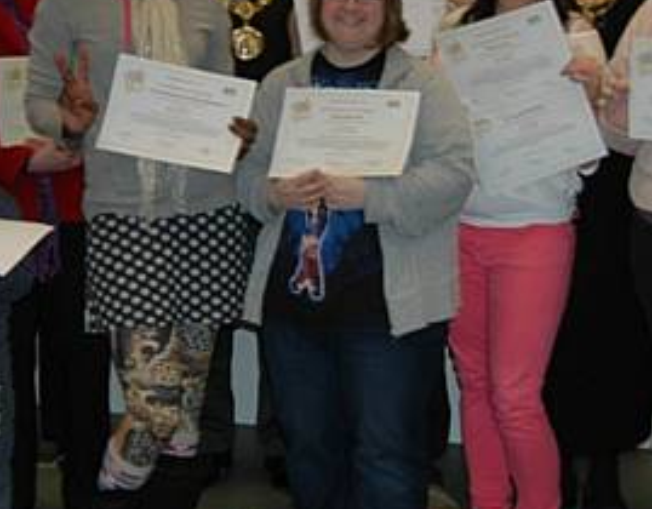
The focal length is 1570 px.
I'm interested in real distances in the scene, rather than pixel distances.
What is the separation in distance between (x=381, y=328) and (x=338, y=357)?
14cm

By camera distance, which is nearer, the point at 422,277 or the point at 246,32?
the point at 422,277

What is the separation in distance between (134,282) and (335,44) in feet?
2.10

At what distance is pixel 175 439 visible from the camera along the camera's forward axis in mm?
3309

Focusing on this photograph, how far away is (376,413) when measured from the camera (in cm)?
326

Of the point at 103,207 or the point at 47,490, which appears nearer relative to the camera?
the point at 103,207

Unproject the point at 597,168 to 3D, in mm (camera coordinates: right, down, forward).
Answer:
(649, -206, 3751)

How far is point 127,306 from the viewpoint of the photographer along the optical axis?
321cm

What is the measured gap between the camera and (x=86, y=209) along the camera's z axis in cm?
332

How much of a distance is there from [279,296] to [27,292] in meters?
0.65

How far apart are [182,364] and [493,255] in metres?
0.74

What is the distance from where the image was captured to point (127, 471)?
10.8ft

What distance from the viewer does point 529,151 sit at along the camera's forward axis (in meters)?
3.40

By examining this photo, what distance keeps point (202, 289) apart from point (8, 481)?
2.20 ft

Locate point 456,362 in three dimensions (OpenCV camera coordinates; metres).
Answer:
(0.30, 0.25, 3.63)

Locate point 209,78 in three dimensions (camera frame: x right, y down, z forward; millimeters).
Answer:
(-234, -354, 3149)

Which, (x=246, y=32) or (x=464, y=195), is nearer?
(x=464, y=195)

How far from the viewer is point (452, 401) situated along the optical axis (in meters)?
4.85

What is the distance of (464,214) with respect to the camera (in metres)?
3.54

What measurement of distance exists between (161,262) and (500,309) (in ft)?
2.59

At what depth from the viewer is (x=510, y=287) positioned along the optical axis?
3.48m
